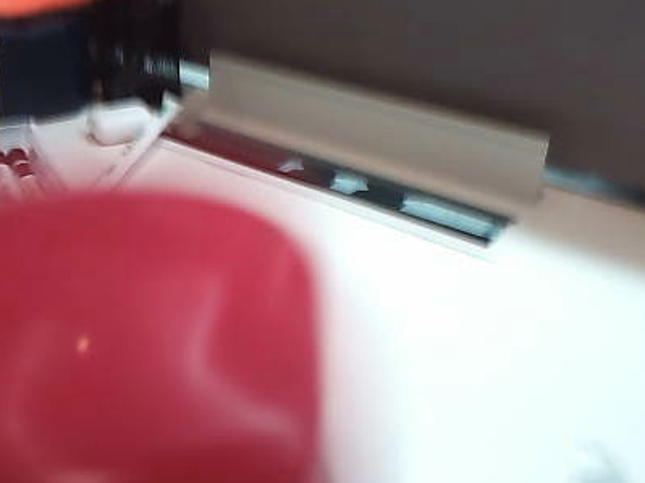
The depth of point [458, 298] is 46.9cm.
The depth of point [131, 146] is 65.1cm.
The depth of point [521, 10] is 56.2cm.
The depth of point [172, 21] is 76.0cm.
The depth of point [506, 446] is 35.4cm.
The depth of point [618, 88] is 54.1cm.
